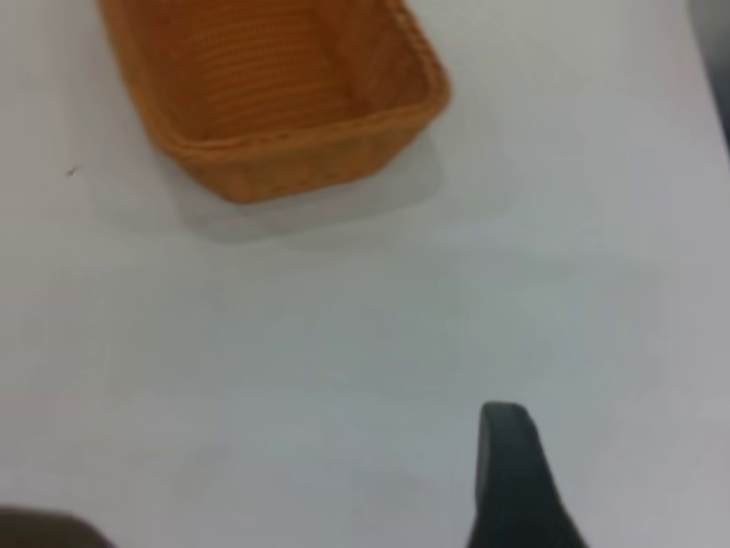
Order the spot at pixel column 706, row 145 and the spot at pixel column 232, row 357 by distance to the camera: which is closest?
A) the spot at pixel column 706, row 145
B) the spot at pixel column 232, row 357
B)
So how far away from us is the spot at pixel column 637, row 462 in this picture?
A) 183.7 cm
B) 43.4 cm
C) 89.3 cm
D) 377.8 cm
B)
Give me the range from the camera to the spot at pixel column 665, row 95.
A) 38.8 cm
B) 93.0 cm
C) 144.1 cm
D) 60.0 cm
D)
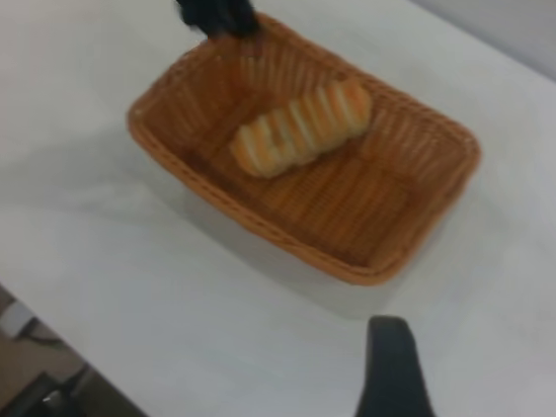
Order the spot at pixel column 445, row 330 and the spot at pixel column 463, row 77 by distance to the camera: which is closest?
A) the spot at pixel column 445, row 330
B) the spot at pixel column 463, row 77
A)
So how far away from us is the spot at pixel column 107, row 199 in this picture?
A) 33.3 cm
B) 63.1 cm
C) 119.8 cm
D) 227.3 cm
B)
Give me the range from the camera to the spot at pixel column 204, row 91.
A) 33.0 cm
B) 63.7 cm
B)
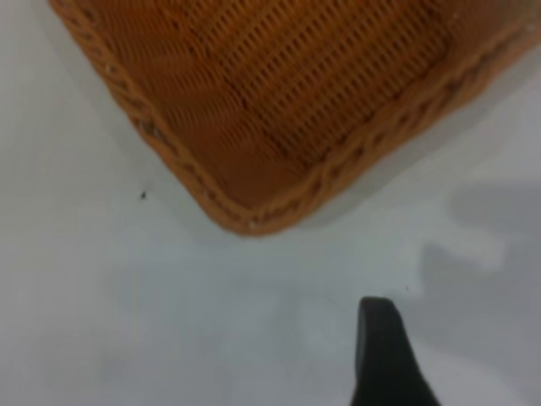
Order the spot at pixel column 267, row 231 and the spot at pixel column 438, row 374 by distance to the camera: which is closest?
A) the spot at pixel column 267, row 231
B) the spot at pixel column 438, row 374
A)
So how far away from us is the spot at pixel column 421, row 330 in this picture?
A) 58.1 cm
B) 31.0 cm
B)
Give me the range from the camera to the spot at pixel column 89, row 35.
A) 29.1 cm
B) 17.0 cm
A)
